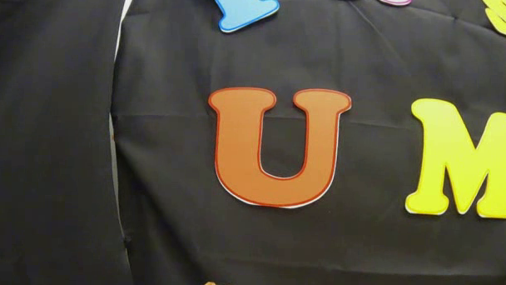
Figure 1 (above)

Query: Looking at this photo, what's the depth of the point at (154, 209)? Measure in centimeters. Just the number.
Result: 60.5
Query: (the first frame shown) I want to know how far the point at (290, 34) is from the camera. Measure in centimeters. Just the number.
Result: 55.6
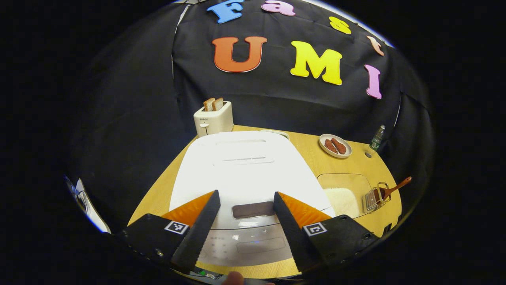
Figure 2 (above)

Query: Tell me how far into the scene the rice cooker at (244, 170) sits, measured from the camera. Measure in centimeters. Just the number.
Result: 20.2
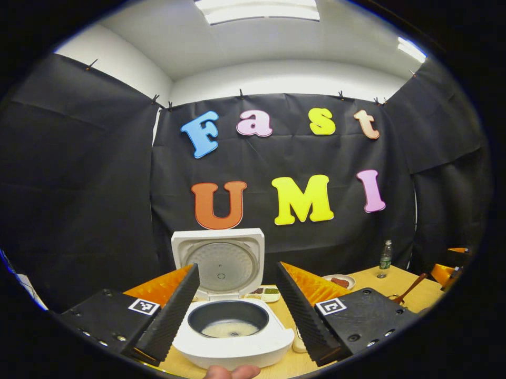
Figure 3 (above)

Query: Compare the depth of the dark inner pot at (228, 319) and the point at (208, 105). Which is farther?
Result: point at (208, 105)
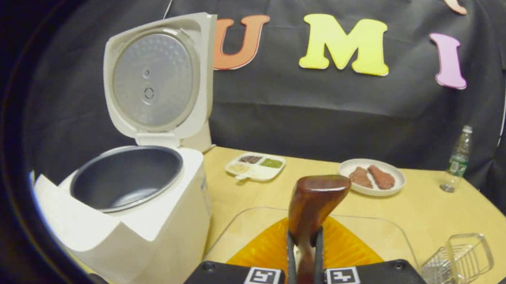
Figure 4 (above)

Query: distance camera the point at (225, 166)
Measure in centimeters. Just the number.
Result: 59.3
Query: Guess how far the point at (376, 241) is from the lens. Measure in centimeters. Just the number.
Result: 23.5
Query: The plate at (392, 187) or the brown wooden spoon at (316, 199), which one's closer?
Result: brown wooden spoon
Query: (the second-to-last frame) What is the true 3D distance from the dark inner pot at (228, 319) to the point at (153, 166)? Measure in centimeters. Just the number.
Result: 97.5
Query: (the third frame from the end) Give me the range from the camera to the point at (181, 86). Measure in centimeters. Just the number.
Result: 60.5
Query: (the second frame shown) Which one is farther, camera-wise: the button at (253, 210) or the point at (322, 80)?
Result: point at (322, 80)
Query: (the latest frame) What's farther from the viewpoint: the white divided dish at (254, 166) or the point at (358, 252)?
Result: white divided dish at (254, 166)
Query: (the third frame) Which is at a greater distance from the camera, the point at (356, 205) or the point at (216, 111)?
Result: point at (216, 111)
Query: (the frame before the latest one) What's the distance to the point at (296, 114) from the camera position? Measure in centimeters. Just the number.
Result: 92.6
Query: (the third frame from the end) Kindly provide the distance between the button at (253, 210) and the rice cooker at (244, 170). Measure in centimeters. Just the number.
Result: 7.7
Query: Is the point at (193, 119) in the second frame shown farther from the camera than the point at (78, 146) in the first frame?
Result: yep
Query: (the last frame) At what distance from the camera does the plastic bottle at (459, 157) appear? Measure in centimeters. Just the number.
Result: 26.4
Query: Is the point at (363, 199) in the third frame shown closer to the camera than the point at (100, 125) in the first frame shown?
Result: nope
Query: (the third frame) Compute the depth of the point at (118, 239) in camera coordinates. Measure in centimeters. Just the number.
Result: 57.6
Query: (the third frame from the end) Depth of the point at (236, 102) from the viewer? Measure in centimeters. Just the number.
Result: 65.9
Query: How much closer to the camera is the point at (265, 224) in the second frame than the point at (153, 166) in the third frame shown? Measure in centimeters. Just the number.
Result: 77.2
